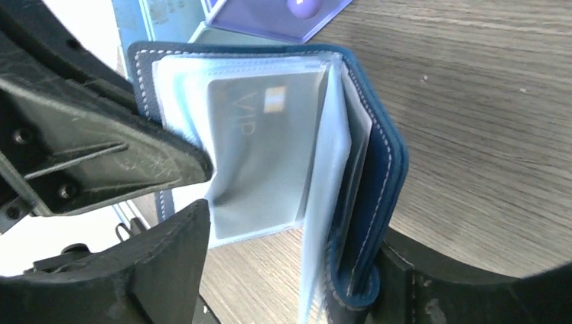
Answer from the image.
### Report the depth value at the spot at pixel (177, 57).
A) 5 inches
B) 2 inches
A

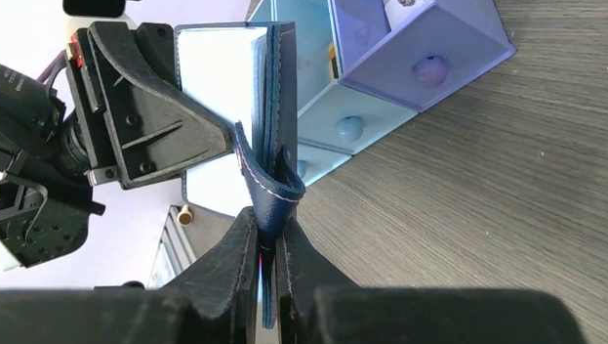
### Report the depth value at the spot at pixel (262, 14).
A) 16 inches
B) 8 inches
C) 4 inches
A

